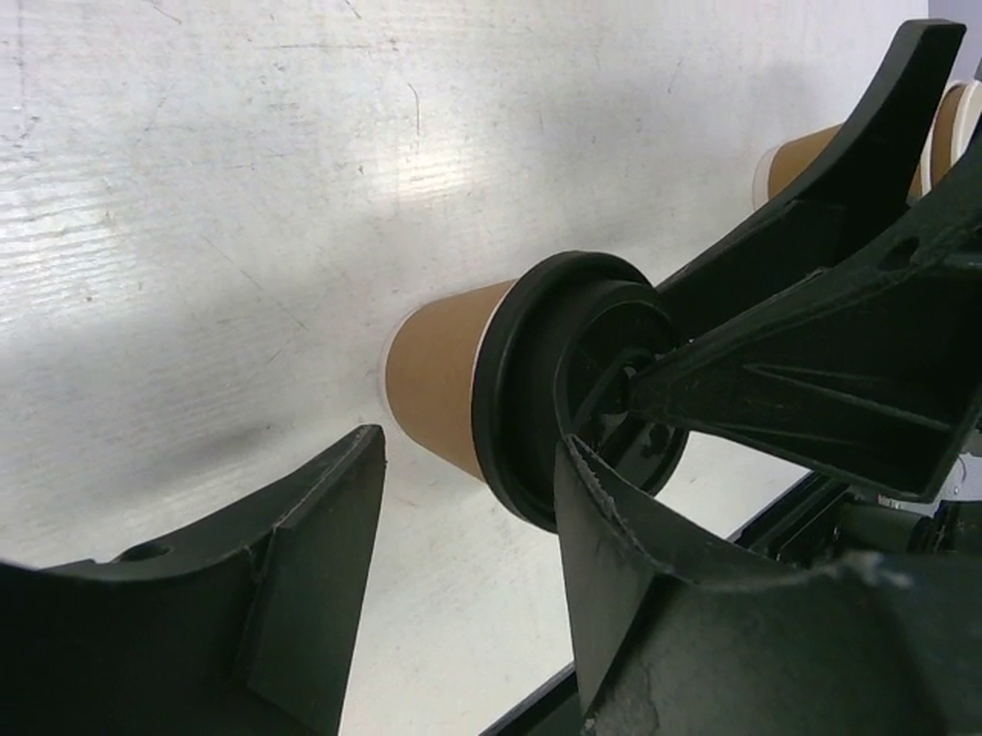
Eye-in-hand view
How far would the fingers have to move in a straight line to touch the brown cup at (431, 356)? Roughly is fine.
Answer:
0.06 meters from the fingertips.
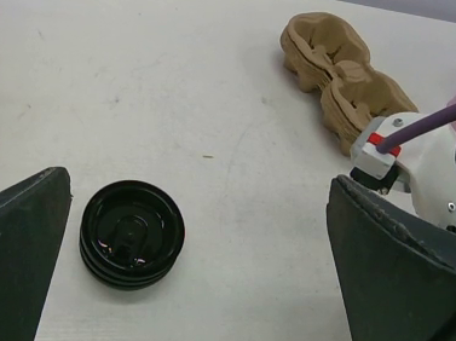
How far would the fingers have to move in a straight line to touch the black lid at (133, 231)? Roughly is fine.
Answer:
0.29 meters from the fingertips.
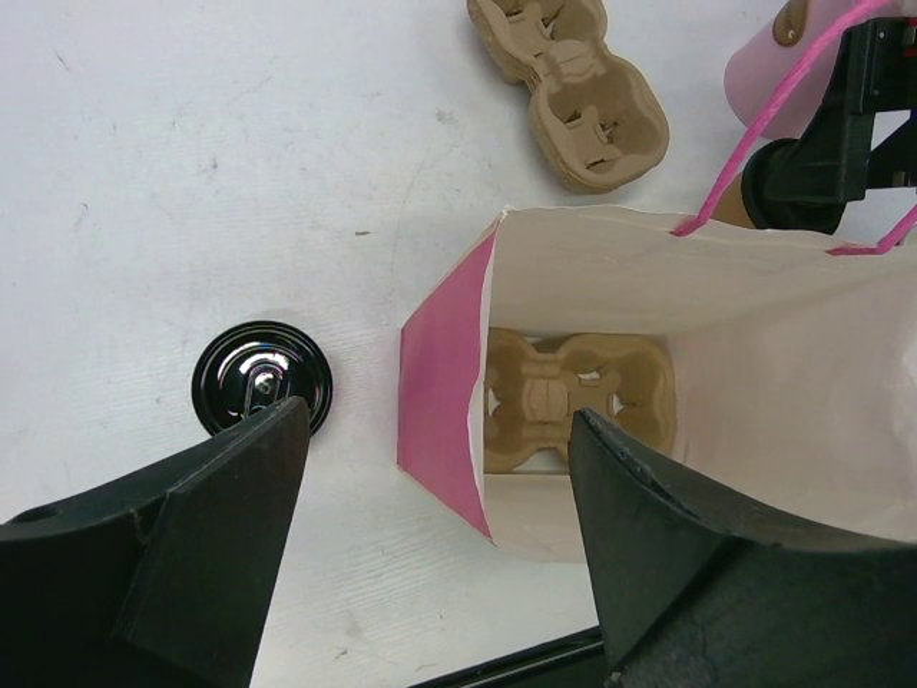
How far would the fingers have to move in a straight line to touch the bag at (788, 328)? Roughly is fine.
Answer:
0.28 meters from the fingertips.
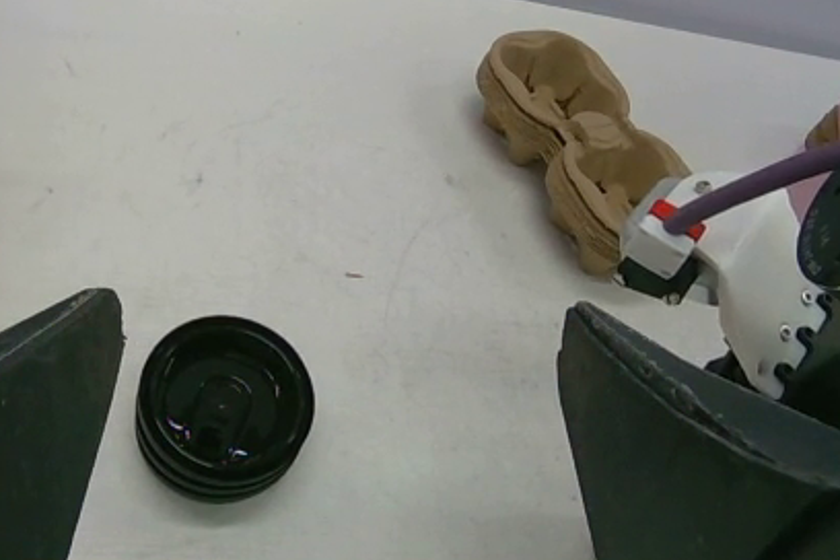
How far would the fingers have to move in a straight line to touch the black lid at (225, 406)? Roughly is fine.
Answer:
0.29 meters from the fingertips.
